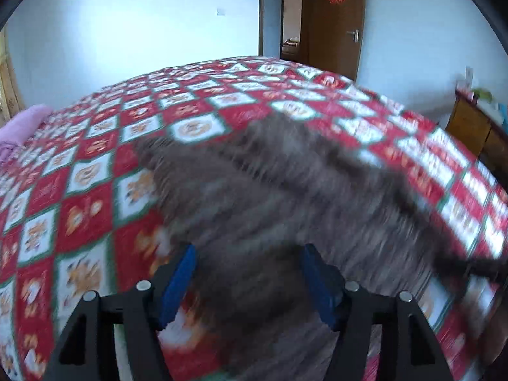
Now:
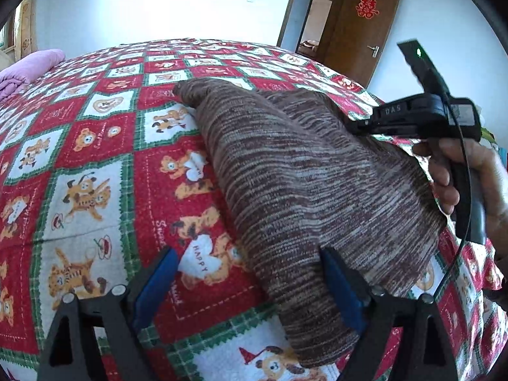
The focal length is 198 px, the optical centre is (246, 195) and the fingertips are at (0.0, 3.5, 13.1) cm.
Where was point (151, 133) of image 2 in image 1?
[126, 205]
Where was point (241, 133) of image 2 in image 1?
[179, 223]
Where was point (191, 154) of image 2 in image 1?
[157, 228]
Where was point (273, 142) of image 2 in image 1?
[212, 221]
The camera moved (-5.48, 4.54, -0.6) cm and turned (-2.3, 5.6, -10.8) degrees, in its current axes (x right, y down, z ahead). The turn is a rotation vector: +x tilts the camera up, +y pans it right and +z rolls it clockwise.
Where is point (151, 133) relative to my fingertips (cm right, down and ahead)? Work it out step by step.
In image 1: (126, 205)
Lens distortion: too large to triangulate
Estimated depth ≈ 19.5 cm
Right of the camera ≈ -10.6 cm
Down from the camera ≈ -6.9 cm
From the fingertips = (right, down, depth) - fingertips = (-10.6, -6.9, 19.5) - (0.0, 3.5, 13.1) = (-10.6, -10.4, 6.4) cm
If I closed now, would that point be between the fingertips? no
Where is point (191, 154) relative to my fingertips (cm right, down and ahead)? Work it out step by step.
In image 1: (157, 228)
Lens distortion: too large to triangulate
Estimated depth ≈ 18.1 cm
Right of the camera ≈ -5.3 cm
Down from the camera ≈ -3.9 cm
From the fingertips = (right, down, depth) - fingertips = (-5.3, -3.9, 18.1) - (0.0, 3.5, 13.1) = (-5.3, -7.4, 5.0) cm
If I closed now, would that point be between the fingertips? no
